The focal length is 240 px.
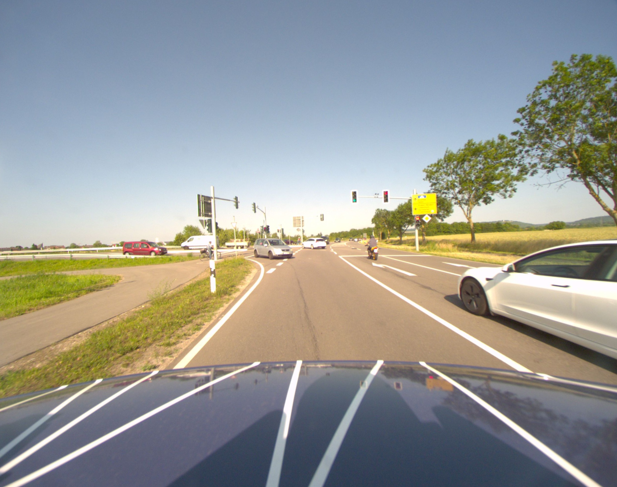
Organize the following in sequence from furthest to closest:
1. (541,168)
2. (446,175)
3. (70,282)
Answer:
(446,175) → (541,168) → (70,282)

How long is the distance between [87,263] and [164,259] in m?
7.52

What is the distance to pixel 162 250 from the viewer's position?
26638 mm

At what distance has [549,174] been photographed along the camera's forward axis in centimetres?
1933

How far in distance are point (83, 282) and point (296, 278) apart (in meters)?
11.1

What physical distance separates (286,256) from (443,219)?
36790 mm

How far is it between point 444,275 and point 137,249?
29653mm

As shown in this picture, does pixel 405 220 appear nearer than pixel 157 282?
No

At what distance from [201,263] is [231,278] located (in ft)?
33.3

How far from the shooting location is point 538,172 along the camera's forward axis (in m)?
18.7

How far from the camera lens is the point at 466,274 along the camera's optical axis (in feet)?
33.8

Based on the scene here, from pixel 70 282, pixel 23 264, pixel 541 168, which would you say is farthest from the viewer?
pixel 23 264

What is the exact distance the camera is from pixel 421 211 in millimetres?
24047

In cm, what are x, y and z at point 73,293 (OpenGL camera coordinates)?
(-962, -206, -944)

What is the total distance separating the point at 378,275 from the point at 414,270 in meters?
2.29

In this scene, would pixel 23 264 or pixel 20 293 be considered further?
pixel 23 264

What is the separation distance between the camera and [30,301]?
8.01 meters

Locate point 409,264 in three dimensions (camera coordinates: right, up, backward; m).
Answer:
(5.75, -1.19, -13.96)

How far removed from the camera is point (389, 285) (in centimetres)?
799

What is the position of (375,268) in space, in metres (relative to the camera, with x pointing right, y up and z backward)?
(3.37, -1.26, -12.31)

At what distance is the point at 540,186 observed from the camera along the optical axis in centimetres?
1912

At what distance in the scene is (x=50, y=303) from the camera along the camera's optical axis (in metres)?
7.74

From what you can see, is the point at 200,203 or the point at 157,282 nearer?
the point at 157,282
